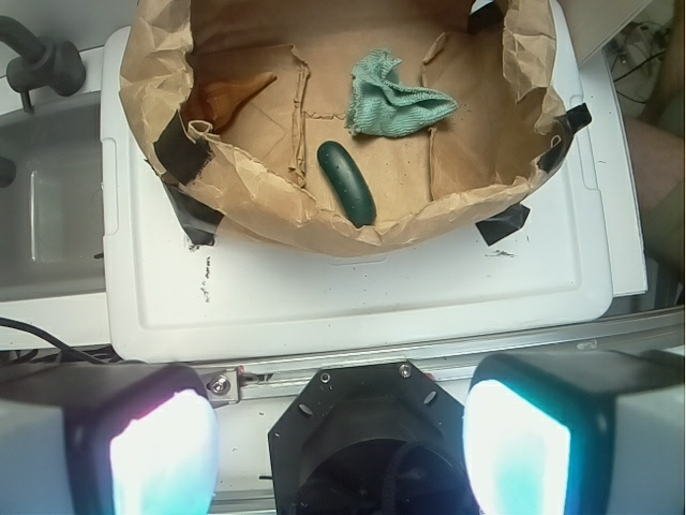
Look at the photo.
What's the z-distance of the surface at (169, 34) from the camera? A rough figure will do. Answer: 0.19 m
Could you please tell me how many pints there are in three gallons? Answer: 24 pints
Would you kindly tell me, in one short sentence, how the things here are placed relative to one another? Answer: The green cloth, the dark green cucumber-like object and the orange-brown object are in the open paper bag, which is on the white plastic surface next to the sink.
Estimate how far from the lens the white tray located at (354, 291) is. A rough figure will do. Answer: 0.28 m
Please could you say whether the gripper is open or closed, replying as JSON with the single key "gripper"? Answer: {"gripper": "open"}
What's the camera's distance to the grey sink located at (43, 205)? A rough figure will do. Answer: 0.35 m
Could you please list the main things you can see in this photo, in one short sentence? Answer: I can see a brown paper bag, a green cloth, a dark green cucumber-like object, an orange-brown tapered object, a white plastic lid or tray, and a grey sink with a tap.
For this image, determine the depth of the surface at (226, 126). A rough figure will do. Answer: 0.29 m
